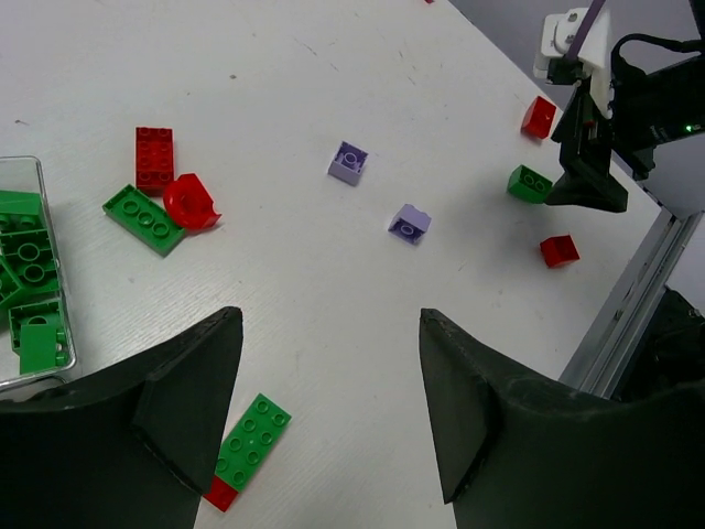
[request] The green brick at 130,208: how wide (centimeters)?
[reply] roughly 3.3cm
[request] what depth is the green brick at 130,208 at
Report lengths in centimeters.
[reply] roughly 37.6cm
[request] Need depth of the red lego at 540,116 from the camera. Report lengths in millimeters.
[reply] roughly 580mm
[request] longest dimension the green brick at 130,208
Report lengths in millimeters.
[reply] roughly 68mm
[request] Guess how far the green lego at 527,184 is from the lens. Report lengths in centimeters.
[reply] roughly 52.5cm
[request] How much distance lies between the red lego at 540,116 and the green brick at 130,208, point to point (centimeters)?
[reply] roughly 51.9cm
